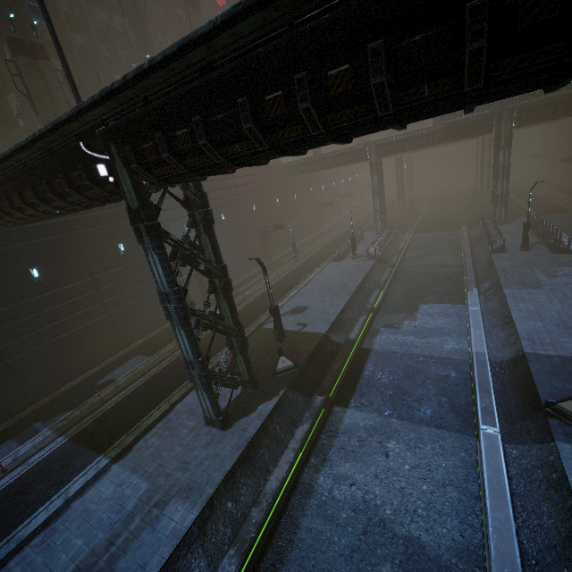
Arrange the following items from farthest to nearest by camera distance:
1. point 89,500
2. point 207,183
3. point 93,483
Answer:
point 207,183, point 93,483, point 89,500

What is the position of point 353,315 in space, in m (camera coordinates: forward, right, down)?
(21.61, 5.10, 2.19)

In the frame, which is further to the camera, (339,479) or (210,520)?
(339,479)

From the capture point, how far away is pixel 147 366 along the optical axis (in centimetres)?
1873

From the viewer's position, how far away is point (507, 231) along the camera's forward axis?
101 ft

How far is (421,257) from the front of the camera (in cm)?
3158

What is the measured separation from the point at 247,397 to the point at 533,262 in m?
23.9

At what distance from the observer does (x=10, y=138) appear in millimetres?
28547

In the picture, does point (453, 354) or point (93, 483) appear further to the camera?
point (453, 354)

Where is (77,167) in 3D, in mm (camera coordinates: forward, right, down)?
(9828, -7171, -4069)

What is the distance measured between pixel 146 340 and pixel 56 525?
45.5 feet

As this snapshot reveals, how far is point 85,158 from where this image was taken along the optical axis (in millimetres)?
9086

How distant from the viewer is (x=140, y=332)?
23.3m

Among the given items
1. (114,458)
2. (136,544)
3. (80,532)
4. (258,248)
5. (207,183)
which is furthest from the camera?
(258,248)

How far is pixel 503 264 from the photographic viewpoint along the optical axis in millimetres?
23078

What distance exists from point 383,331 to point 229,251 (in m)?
19.5

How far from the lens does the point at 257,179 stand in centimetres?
3669

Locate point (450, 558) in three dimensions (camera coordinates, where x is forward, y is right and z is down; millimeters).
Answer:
(7961, 4565, 7575)

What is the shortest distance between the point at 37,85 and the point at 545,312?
3652 centimetres

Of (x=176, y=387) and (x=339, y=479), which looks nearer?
(x=339, y=479)

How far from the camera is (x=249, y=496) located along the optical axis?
10.4m

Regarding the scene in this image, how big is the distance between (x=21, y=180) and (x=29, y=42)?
1814cm

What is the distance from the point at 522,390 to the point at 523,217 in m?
32.1
